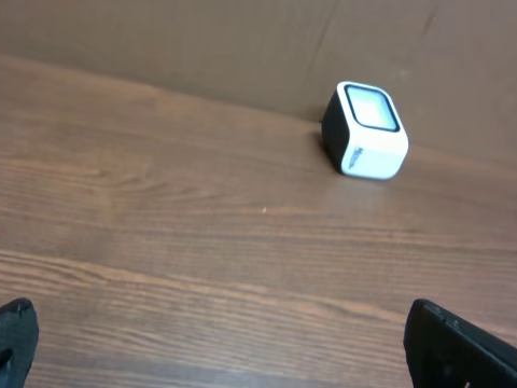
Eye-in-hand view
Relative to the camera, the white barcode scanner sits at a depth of 447 mm.
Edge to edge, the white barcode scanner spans 116 mm.
